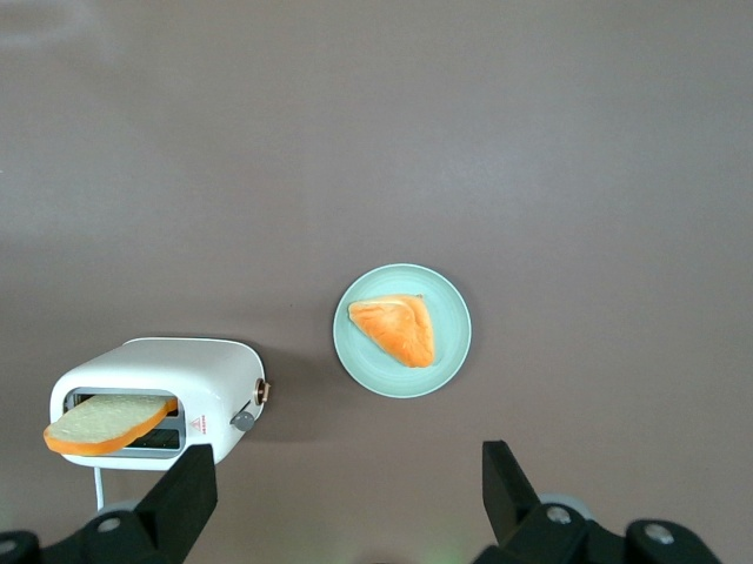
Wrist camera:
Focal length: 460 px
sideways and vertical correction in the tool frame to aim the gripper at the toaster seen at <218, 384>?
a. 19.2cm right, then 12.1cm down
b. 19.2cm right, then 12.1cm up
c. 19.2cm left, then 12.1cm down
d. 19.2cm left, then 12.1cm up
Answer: c. 19.2cm left, then 12.1cm down
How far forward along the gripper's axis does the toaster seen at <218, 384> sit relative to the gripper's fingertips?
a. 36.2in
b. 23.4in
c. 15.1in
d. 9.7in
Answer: c. 15.1in
